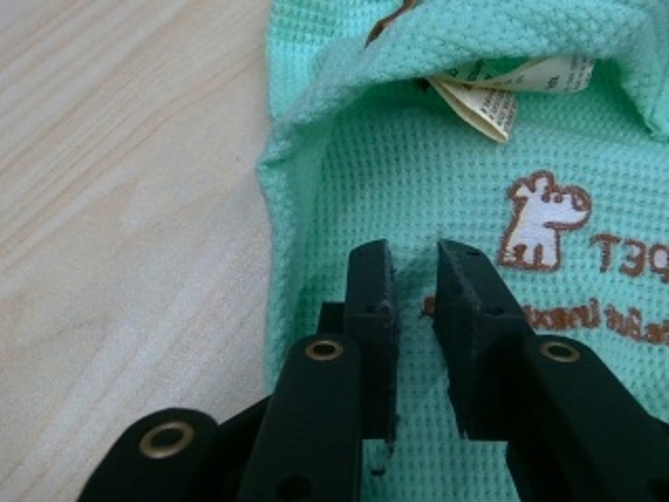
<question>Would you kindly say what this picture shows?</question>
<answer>The picture shows a black robotic gripper over a mint-green textured cloth item with brown embroidery, lying on a light wood-grain surface.</answer>
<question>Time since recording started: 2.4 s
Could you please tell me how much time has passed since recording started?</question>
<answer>2.4 seconds</answer>
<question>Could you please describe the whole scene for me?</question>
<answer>A mint-green, waffle-textured fabric item lies on a pale wood-grain surface, with cream printed tags showing near its folded edge. It has a white and brown embroidered animal and some brown lettering that looks reversed. The black jaws of a gripper reach in from the bottom of the view.</answer>
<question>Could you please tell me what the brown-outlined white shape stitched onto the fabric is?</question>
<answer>It appears to be an embroidered animal, resembling a little dog.</answer>
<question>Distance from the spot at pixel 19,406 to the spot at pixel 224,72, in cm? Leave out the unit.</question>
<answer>10.3</answer>
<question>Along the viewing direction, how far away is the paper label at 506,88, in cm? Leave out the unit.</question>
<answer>10.2</answer>
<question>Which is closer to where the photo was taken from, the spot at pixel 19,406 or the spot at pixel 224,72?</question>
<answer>spot at pixel 19,406</answer>
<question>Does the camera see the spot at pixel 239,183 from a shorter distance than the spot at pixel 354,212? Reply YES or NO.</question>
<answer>NO</answer>
